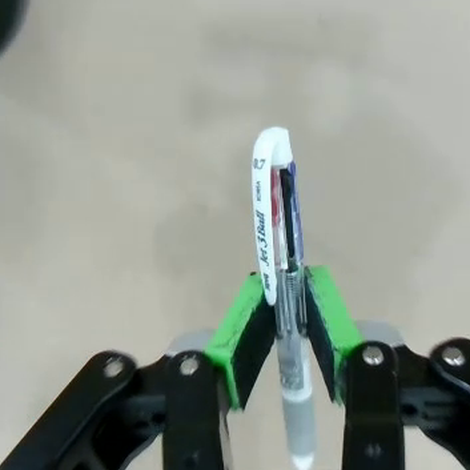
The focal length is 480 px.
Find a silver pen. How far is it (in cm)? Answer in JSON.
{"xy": [274, 200], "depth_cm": 13.0}
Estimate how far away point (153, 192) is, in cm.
23.3
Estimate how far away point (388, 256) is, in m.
0.24
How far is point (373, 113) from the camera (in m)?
0.23
